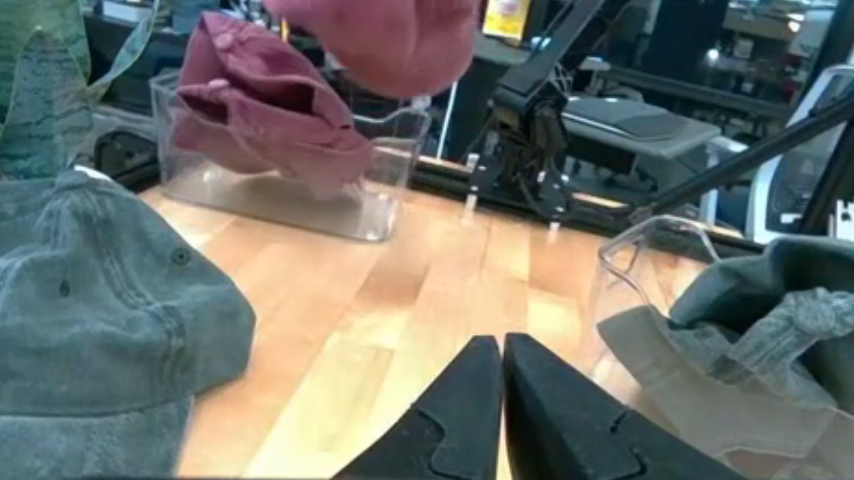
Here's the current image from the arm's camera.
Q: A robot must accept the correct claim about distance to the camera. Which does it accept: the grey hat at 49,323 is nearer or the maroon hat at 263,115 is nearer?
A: The grey hat is nearer.
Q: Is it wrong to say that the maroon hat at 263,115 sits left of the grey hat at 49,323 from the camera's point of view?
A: Yes.
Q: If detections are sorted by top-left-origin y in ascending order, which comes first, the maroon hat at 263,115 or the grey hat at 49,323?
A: The maroon hat.
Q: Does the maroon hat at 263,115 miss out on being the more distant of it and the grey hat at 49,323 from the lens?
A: No.
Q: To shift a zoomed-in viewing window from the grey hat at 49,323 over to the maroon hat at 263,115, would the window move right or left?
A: Right.
